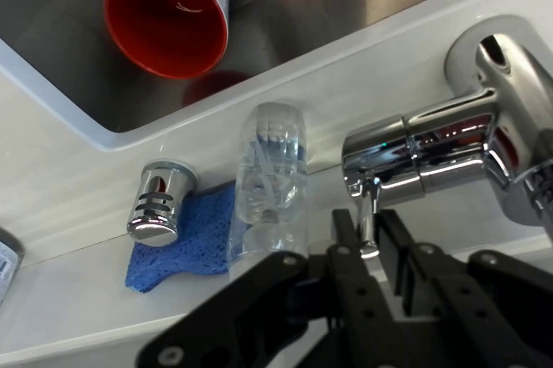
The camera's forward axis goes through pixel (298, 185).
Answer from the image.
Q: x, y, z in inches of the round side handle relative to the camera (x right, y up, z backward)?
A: (1.6, 0.7, -7.8)
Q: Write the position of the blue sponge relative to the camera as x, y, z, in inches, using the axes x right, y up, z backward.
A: (-2.9, -1.3, -11.4)
